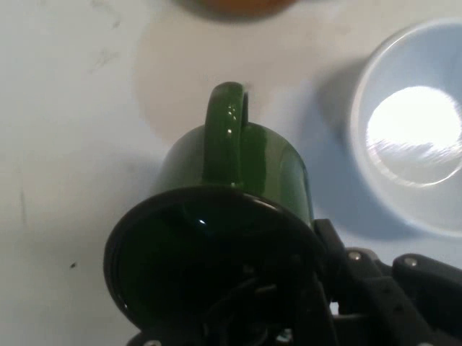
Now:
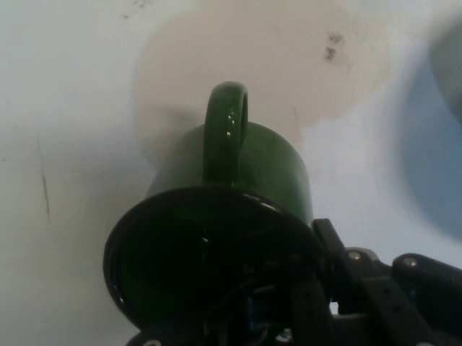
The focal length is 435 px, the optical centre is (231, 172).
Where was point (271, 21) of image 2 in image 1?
[205, 66]
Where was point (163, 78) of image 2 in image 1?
[124, 107]
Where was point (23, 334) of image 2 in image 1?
[5, 318]
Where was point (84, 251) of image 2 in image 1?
[58, 245]
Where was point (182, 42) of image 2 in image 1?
[139, 81]
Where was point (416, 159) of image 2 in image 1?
[315, 165]
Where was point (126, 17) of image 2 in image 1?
[97, 63]
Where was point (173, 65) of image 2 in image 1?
[132, 97]
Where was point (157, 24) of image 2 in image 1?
[120, 68]
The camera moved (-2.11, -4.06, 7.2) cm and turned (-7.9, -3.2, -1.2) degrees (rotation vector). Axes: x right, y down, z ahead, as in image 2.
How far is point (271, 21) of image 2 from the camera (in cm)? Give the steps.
Same point in image 1: (205, 66)
Lens distortion: small
With the camera's turn undone = (205, 66) rotated by (7.9, 3.2, 1.2) degrees = (232, 0)
Shift in x = 232 − 271 = -39 px
Pixels from centre = 232 − 231 = 1 px
Depth = (focal length × move right − pixels from centre × move ahead) ÷ shift = (435 × (-2.11) − 1 × 7.2) ÷ (-39) = (-917.85 − 7.2) ÷ (-39) = -925.05 ÷ (-39) = 23.7 cm
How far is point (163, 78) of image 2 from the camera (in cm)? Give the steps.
Same point in image 1: (124, 107)
Lens distortion: small
With the camera's turn undone = (124, 107) rotated by (7.9, 3.2, 1.2) degrees = (149, 43)
Shift in y = 43 − 78 = -35 px
Pixels from centre = 43 − 172 = -129 px
Depth = (focal length × move down − pixels from centre × move ahead) ÷ shift = (435 × (-4.06) − (-129) × 7.2) ÷ (-35) = (-1766.1 − (-928.8)) ÷ (-35) = -837.3 ÷ (-35) = 23.9 cm
